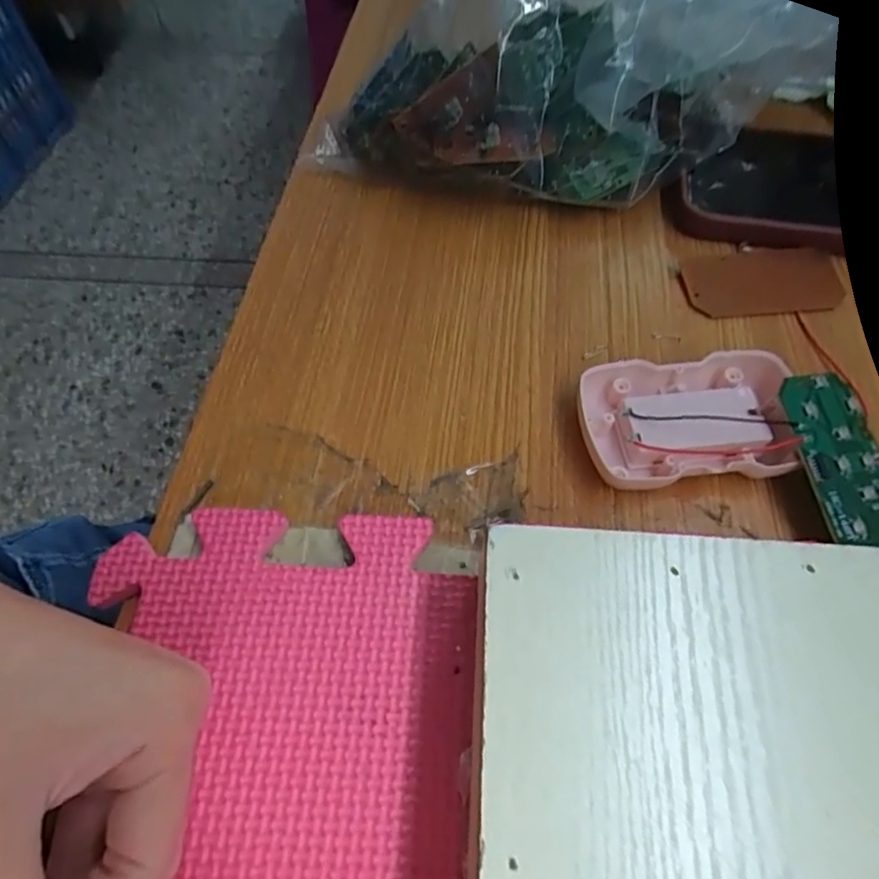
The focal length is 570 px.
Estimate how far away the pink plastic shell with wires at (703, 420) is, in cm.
23.3
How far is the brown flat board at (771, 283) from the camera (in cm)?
28.4
